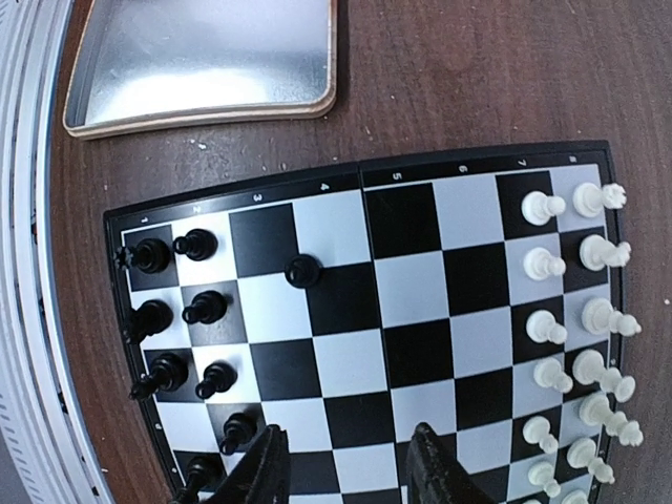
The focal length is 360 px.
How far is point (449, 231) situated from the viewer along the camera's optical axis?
158 millimetres

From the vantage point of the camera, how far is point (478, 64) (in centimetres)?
17.0

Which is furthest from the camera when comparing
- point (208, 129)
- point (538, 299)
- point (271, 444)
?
point (208, 129)

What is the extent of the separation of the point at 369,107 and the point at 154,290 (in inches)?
5.71

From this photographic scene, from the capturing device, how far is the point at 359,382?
0.533ft

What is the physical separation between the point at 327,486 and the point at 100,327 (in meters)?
0.166

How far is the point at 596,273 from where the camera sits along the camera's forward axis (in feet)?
0.508

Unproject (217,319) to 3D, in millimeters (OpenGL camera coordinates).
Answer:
(-59, -34, -162)

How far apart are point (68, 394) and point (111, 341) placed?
0.228ft

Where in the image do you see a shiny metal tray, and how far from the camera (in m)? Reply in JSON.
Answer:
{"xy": [211, 63], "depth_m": 0.174}

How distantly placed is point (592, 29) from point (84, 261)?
1.192 feet

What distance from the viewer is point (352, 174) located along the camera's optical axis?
0.524ft

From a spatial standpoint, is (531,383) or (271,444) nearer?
(271,444)

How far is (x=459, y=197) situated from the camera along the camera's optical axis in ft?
0.517

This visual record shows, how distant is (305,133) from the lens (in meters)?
0.176

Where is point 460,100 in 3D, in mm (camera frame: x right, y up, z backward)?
(63, 79, -171)

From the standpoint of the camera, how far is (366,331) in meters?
0.162

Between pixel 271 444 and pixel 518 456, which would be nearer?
pixel 271 444
